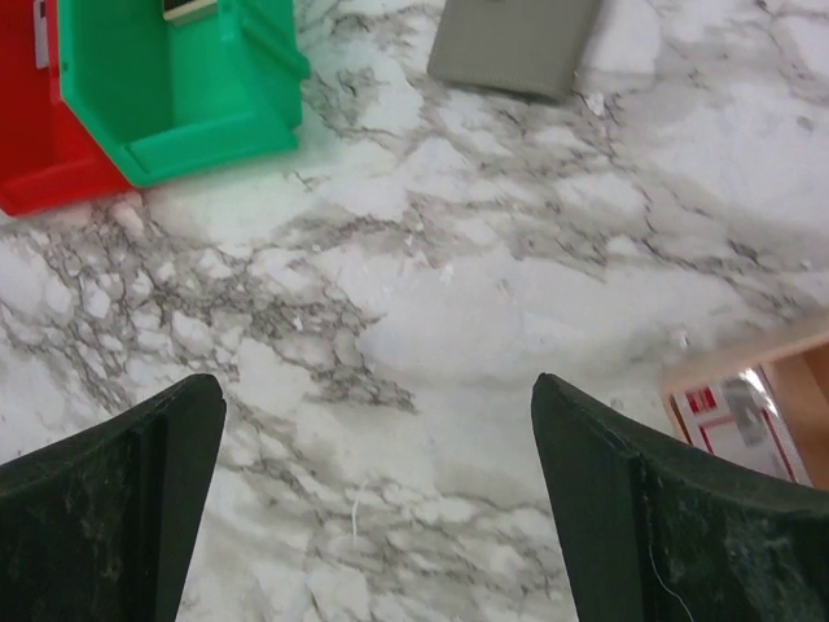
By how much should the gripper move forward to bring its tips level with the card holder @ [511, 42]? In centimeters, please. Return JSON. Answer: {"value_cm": 20.2}
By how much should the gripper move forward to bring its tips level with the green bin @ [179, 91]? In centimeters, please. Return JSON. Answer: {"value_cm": 28.0}
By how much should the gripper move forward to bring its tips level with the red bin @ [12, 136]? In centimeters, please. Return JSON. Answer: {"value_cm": 27.5}
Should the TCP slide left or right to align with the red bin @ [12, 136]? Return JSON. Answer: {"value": "left"}
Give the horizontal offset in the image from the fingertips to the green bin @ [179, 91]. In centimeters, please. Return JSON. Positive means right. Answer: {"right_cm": -14.1}
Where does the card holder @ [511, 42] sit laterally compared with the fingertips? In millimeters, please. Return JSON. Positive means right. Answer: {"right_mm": 64}
